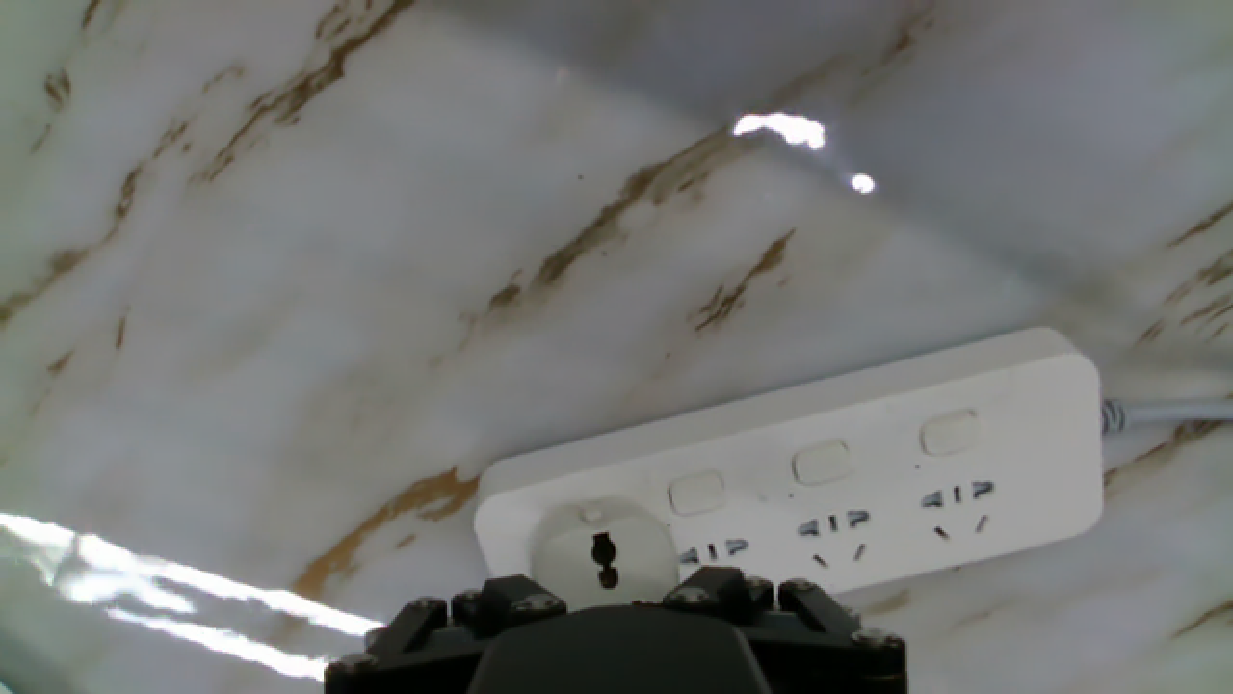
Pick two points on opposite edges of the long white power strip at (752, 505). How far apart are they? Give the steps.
Real size ≈ 20.9 cm
Edge pixels: (492, 569), (1099, 422)
Size in pixels = √((1099 - 492)² + (569 - 422)²) = 625 px
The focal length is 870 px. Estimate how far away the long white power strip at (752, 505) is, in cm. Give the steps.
Depth = focal length · real size / size in pixels = 870 · 20.9 / 625 = 29.1 cm
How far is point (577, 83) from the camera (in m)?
0.263
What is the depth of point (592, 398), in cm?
30.6
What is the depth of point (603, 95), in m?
0.264
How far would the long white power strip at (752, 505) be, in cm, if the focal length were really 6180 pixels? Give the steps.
Depth = focal length · real size / size in pixels = 6180 · 20.9 / 625 = 206.7 cm
